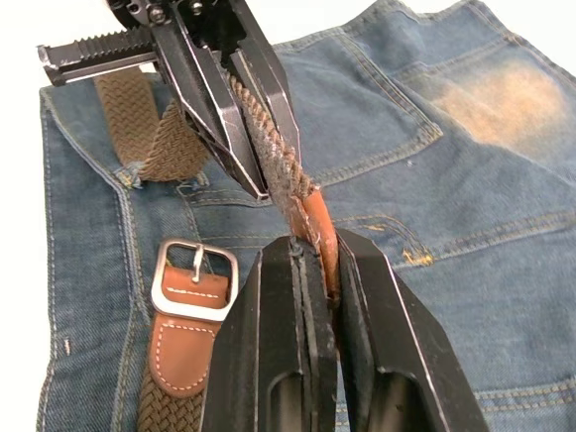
Q1. Distance of the surface at <61, 378> from the lens, in centimetres?
A1. roughly 18.5 cm

Q2. Compared to the surface at <488, 406>, how much farther from the lens is the surface at <435, 165>, in centimetres?
A2. roughly 9.1 cm

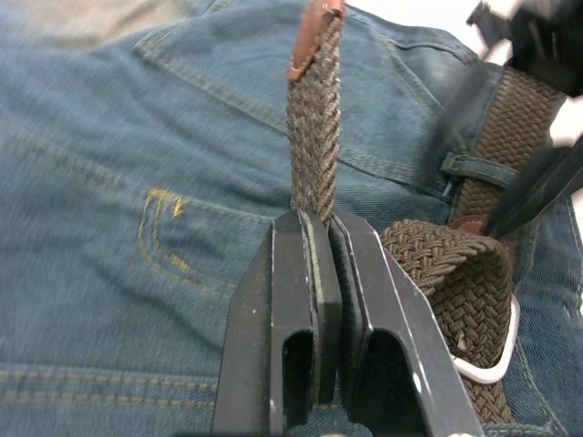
Q3. Distance of the surface at <457, 127> from the lens, in centimetres?
A3. roughly 21.4 cm

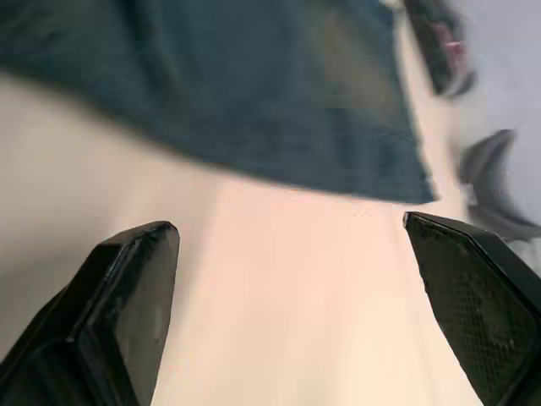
Q4. Distance of the surface at <19, 77> from the lens, in centimetres?
A4. roughly 10.1 cm

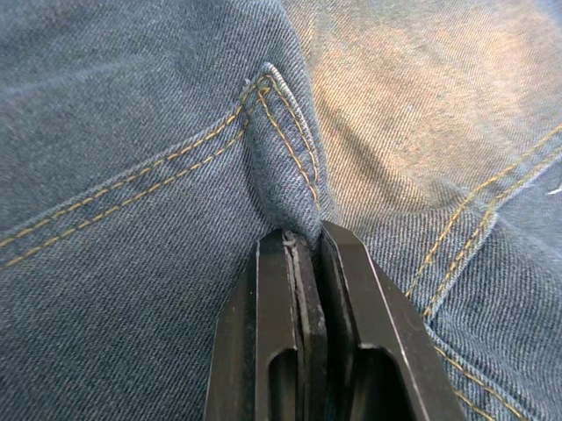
Q5. Distance of the surface at <363, 133> from the lens, in centimetres?
A5. roughly 11.7 cm

